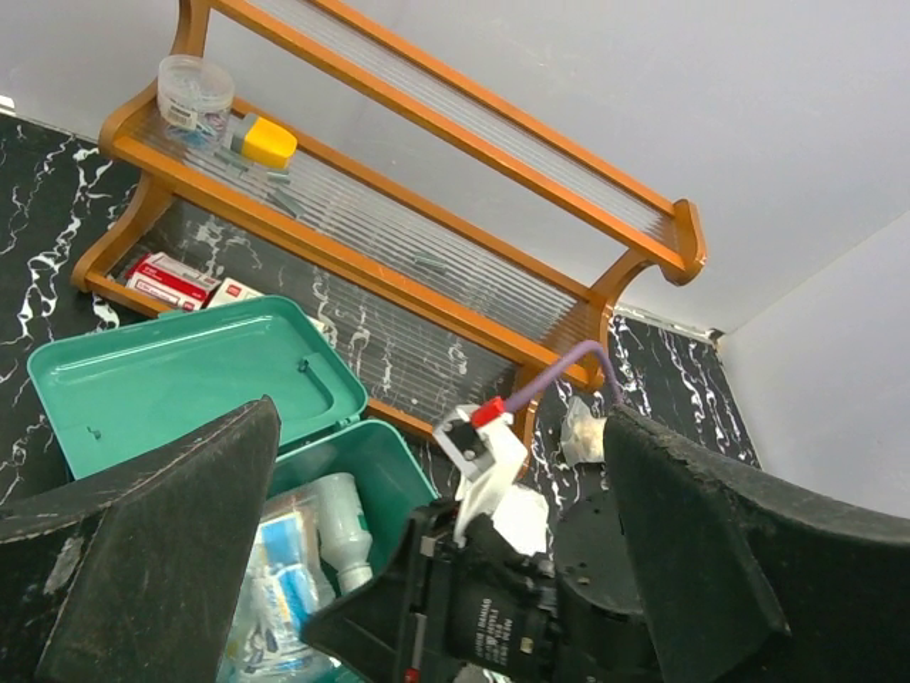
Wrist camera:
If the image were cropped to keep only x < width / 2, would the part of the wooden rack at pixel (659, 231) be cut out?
yes
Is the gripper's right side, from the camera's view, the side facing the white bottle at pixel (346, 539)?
no
